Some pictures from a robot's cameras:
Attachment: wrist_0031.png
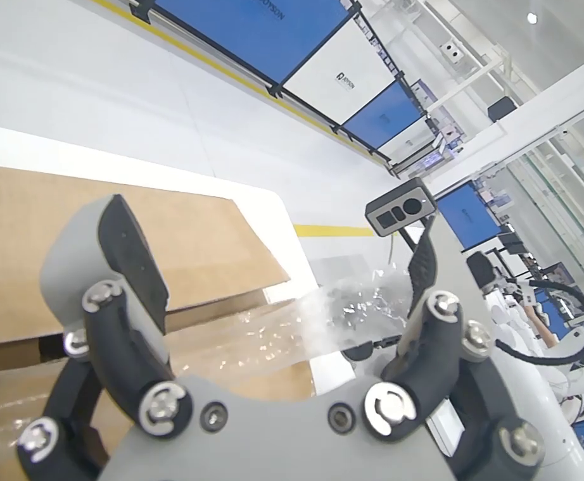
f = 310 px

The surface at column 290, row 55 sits 277 cm from the camera.
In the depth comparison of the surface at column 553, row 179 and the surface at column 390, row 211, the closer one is the surface at column 390, row 211.
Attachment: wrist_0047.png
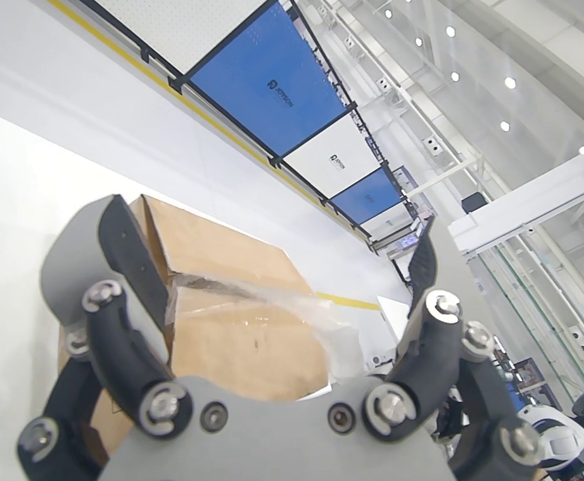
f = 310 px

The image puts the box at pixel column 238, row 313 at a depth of 36 cm.
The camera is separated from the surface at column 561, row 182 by 453 cm.
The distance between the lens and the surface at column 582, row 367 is 539 cm.
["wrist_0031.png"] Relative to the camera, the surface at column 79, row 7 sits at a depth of 145 cm.
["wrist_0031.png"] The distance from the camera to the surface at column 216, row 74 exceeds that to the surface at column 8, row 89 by 135 cm.
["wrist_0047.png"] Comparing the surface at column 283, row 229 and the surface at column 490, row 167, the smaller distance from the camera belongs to the surface at column 283, row 229.
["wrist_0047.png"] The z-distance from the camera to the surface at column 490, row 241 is 542 cm.
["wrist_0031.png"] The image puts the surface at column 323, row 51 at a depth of 285 cm.
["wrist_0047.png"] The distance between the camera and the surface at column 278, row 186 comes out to 340 cm.
